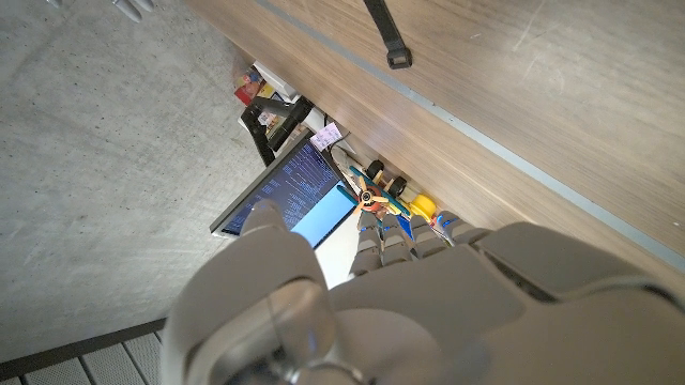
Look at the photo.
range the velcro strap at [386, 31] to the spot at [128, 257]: 61.7 in.
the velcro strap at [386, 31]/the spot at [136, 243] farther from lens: The spot at [136, 243].
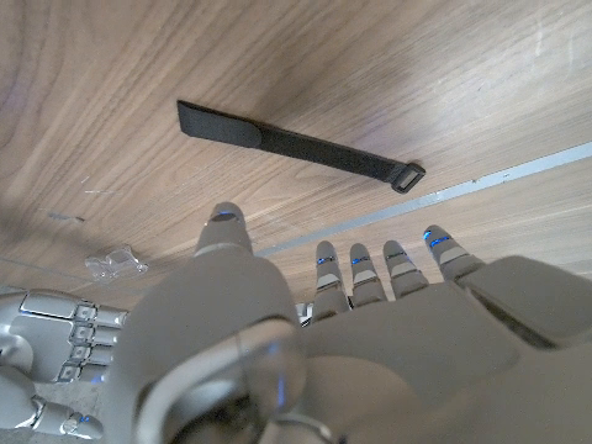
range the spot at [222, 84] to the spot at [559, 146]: 9.9 in.
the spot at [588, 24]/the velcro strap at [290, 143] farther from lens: The velcro strap at [290, 143].
